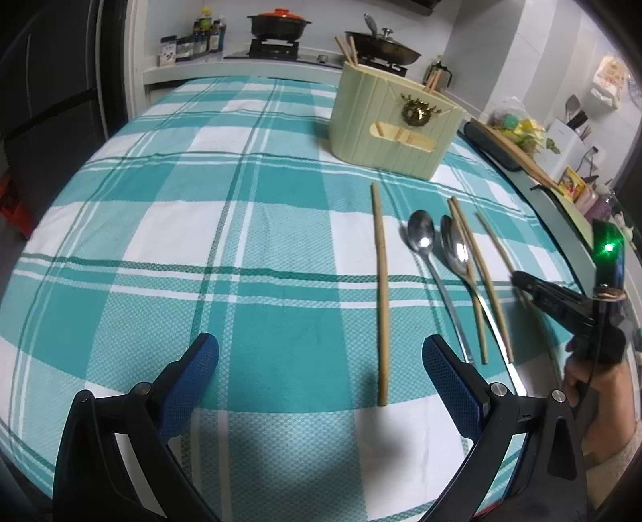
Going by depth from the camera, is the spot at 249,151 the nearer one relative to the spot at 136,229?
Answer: nope
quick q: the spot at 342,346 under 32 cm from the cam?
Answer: yep
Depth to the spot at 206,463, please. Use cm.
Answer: about 9.1 cm
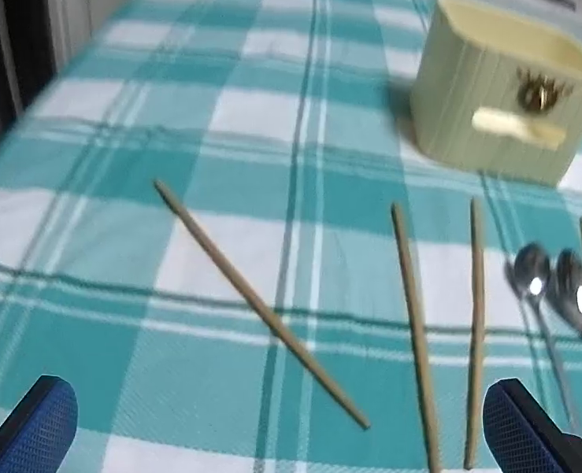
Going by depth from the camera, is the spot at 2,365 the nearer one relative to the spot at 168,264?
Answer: yep
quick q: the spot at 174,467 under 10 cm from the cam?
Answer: nope
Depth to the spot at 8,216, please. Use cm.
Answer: about 32.2 cm
